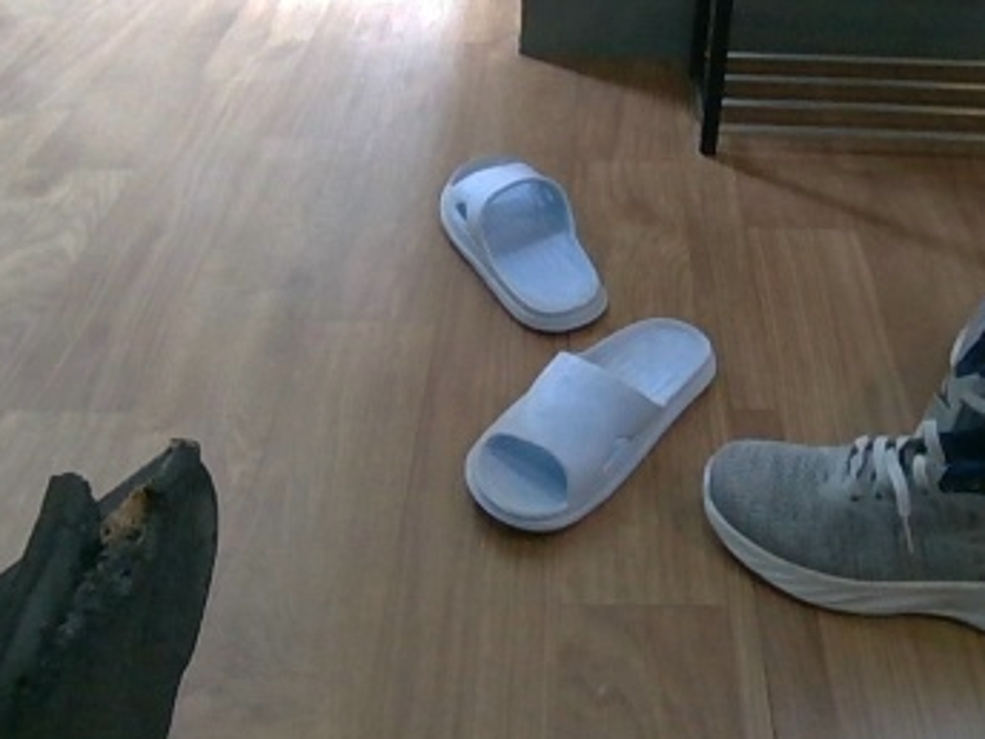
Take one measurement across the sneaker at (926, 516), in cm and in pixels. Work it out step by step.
Physical span ≈ 11.0 cm
Opposite edges: (907, 612), (943, 432)
Span in pixels = √((943 − 907)² + (612 − 432)²) = 184 px
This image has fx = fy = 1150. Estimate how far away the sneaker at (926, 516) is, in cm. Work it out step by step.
Distance from the camera = focal length × physical span / span in pixels = 1150 × 11.0 / 184 = 68.8 cm
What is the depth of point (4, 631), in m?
0.079
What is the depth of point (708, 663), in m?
0.709
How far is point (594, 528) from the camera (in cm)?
79.2
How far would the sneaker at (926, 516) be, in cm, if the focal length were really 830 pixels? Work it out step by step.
Distance from the camera = focal length × physical span / span in pixels = 830 × 11.0 / 184 = 49.6 cm
